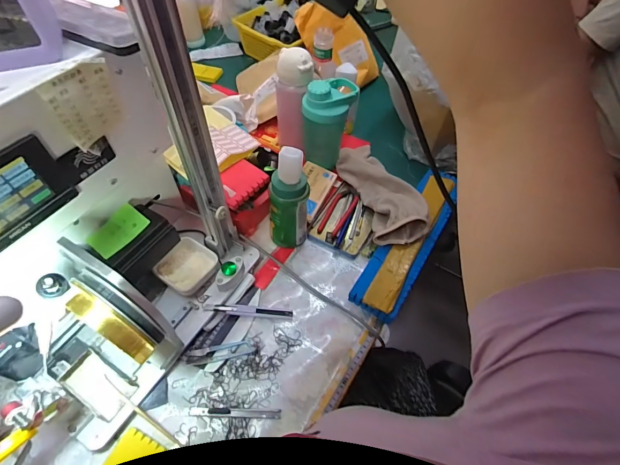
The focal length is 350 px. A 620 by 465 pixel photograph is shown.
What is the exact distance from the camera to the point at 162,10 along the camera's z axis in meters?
0.304

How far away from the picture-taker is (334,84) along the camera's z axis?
65.2cm

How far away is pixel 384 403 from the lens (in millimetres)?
615

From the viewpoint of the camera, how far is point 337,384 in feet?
1.633

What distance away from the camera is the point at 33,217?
1.216 ft

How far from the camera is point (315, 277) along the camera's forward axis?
1.947 ft

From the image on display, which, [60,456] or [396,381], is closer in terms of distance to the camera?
[60,456]

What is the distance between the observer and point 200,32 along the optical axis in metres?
1.015

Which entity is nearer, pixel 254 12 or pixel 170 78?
pixel 170 78

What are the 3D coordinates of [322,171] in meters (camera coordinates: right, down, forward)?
(0.025, -0.121, 0.700)

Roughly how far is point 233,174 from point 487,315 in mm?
432

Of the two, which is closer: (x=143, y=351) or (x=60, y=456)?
(x=143, y=351)

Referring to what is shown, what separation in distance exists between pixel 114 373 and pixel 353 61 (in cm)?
81.1

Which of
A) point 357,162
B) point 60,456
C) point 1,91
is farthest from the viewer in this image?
point 357,162

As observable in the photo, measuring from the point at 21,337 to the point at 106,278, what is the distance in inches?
6.69

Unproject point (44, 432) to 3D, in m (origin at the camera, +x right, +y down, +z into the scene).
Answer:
(-0.344, 0.260, 0.456)

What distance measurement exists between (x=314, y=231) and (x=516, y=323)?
46.9cm

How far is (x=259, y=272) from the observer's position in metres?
0.596

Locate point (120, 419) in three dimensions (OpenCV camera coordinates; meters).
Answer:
(-0.242, 0.240, 0.450)

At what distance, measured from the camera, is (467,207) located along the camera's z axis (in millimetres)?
228

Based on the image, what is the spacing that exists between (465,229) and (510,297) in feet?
0.168

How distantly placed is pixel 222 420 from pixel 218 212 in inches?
10.99

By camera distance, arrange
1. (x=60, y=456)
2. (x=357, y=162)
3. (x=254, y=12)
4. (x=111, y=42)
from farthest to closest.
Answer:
(x=254, y=12), (x=357, y=162), (x=60, y=456), (x=111, y=42)
